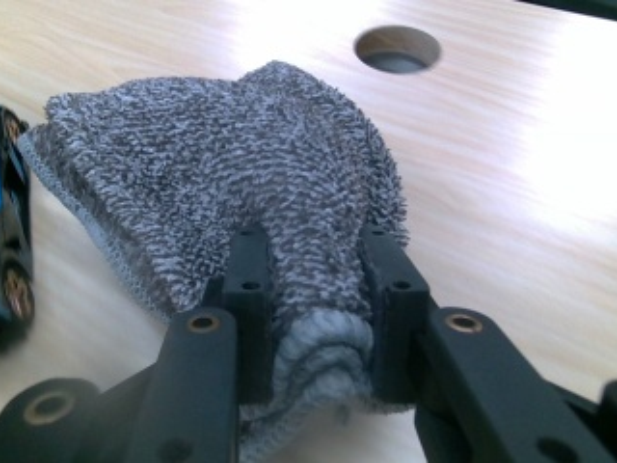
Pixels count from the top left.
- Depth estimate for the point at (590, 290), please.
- 16.1 cm
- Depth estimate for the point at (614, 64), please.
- 23.9 cm
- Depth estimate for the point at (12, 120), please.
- 19.0 cm
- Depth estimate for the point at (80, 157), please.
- 9.6 cm
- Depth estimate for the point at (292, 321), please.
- 7.4 cm
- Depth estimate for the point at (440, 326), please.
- 6.8 cm
